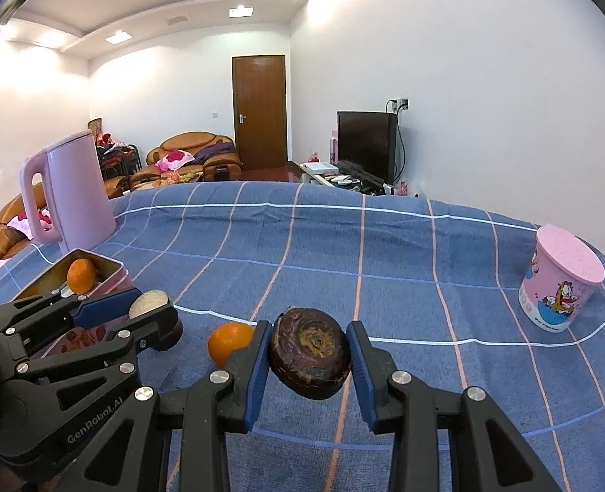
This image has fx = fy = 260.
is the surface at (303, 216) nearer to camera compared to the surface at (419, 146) yes
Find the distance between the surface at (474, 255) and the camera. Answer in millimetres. 261
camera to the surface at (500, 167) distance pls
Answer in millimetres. 811
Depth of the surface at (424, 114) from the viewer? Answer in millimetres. 1196
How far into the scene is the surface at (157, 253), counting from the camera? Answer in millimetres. 325
